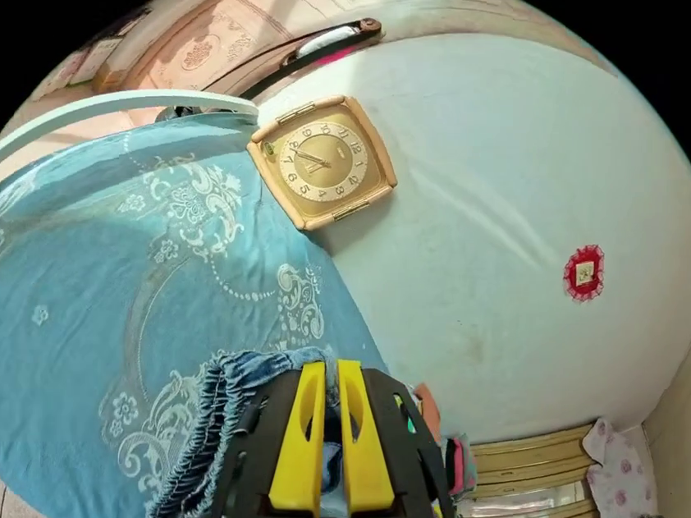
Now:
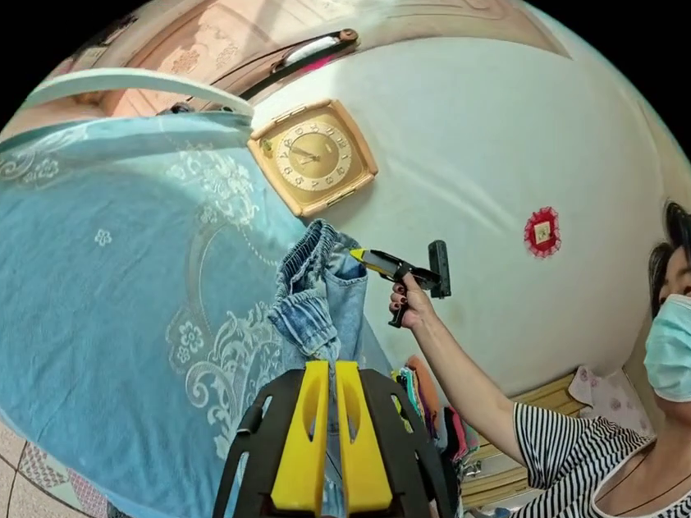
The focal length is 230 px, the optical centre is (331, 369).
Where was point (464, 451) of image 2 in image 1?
[459, 489]
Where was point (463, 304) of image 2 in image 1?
[483, 340]
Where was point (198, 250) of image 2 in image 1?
[143, 303]
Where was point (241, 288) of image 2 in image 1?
[194, 339]
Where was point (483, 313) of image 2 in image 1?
[505, 352]
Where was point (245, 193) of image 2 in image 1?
[229, 210]
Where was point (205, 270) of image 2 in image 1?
[149, 326]
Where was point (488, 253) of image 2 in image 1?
[519, 288]
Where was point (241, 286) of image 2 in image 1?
[194, 337]
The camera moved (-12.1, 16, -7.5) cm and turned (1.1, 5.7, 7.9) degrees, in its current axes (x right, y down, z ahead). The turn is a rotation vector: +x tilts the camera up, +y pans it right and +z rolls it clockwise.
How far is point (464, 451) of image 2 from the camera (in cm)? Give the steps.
In image 1: (459, 489)
Lens distortion: too large to triangulate
Depth by eye ≈ 160.0 cm
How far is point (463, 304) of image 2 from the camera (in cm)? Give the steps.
In image 1: (483, 340)
Lens distortion: too large to triangulate
Depth by eye ≈ 127.6 cm
